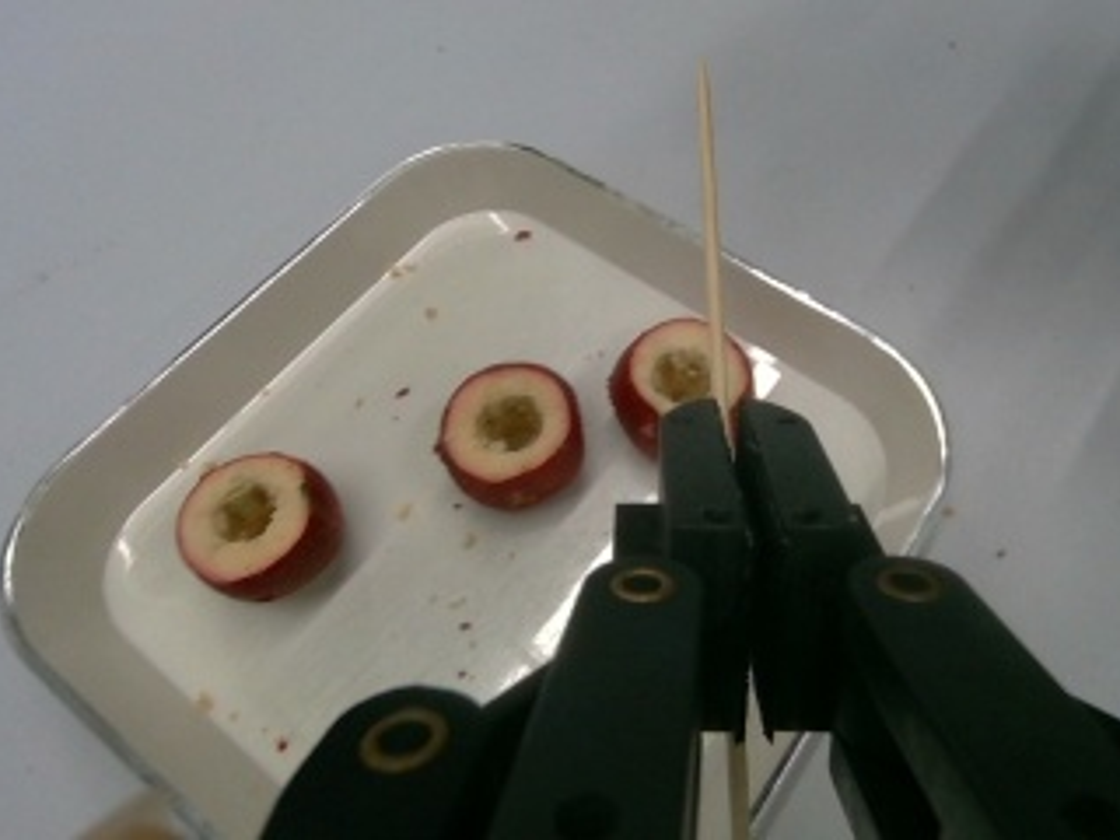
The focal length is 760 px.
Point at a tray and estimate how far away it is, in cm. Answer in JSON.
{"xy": [491, 260], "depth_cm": 19.7}
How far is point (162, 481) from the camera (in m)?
0.169
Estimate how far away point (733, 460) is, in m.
0.092
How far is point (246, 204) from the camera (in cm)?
20.9
